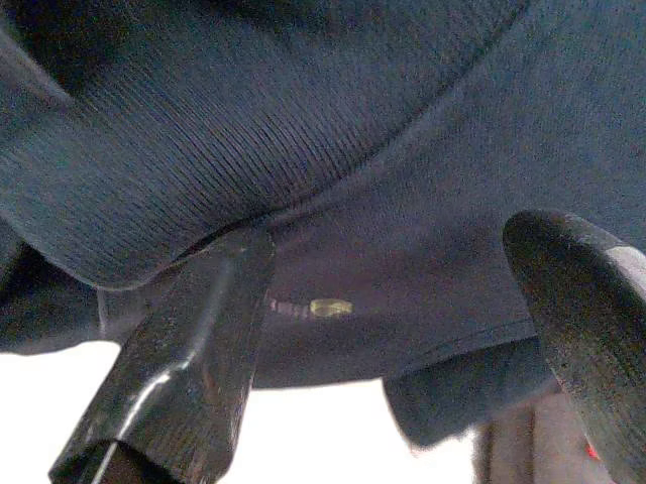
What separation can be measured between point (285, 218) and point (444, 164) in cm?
4.0

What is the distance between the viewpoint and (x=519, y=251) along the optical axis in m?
0.089

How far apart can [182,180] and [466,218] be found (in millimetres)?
73

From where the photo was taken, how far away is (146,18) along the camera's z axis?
78 millimetres

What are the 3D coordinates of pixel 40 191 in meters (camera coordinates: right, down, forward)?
(-0.056, -0.009, 0.080)

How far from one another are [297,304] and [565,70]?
0.318ft

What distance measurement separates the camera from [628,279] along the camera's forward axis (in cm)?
6.4

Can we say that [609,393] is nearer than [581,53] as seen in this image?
Yes

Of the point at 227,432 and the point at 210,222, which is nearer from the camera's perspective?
the point at 227,432

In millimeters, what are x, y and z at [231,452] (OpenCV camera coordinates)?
(-14, 33, 62)

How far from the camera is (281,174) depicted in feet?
0.278

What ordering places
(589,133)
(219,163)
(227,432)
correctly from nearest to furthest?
(227,432), (219,163), (589,133)

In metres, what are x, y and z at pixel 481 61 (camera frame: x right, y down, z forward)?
(0.032, -0.035, 0.081)

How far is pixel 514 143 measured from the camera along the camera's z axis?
100mm

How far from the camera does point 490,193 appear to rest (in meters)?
0.106

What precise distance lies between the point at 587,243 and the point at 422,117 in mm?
39

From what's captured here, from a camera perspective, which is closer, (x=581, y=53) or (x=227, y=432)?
(x=227, y=432)

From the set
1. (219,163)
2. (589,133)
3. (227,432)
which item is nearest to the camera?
(227,432)

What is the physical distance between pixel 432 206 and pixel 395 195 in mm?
12

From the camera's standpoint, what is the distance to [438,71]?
79mm

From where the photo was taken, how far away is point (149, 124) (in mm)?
79

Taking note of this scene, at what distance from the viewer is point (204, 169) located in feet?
0.266
